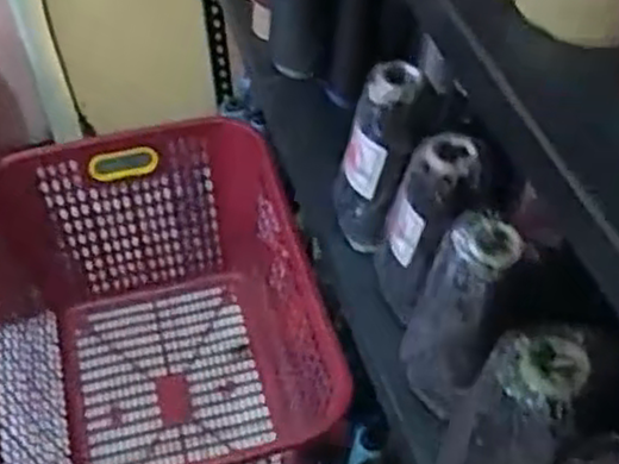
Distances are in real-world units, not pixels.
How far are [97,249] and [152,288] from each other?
11.5 cm

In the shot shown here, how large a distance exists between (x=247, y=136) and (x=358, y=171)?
1.635 feet

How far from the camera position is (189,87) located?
1.40 meters

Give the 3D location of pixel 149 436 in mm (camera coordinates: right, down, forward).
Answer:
(-233, 297, 1244)

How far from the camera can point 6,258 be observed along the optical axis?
1.29 meters

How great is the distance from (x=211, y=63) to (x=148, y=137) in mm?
196

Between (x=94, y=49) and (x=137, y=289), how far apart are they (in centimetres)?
40.9

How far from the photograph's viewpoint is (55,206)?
126.3 centimetres

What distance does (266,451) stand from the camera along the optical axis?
3.108ft

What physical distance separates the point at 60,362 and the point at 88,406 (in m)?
0.08

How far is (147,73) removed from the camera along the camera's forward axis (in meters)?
1.41

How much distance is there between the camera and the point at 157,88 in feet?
4.67

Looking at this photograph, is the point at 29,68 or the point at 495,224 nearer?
the point at 495,224

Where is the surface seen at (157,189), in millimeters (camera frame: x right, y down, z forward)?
(-227, -63, 1279)

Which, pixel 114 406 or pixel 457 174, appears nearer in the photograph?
pixel 457 174

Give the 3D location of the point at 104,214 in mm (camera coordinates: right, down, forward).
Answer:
(-310, -26, 1287)

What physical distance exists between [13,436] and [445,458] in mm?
610

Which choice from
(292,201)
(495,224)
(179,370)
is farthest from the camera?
(179,370)

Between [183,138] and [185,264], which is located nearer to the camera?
[183,138]

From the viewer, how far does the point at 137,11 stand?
1.35 metres

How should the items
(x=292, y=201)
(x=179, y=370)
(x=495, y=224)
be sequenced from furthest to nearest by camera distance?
(x=179, y=370) > (x=292, y=201) > (x=495, y=224)

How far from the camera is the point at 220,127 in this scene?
1.23m

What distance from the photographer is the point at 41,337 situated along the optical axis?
1256 mm
